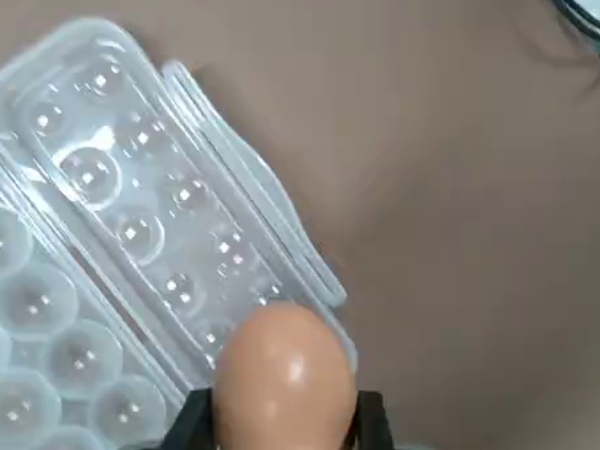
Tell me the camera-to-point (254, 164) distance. From the viewpoint of this photo, point (254, 164) is 0.331 m away.
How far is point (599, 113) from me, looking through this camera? The distance between the lens and point (599, 113) is 0.382 m.
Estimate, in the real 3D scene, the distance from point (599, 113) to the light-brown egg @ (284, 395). Point (599, 113) and the light-brown egg @ (284, 395) sit about 0.362 m from each other.
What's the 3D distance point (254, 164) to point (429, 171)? From point (254, 164) to point (429, 171) it is 0.130 m.
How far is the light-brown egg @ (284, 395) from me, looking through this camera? In camera coordinates, the light-brown egg @ (284, 395) has a depth of 0.134 m.
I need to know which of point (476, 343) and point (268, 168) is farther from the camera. Measured from the camera, the farther of point (476, 343) and point (268, 168) is point (476, 343).
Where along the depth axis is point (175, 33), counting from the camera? In camera coordinates, point (175, 33) has a depth of 0.353 m.
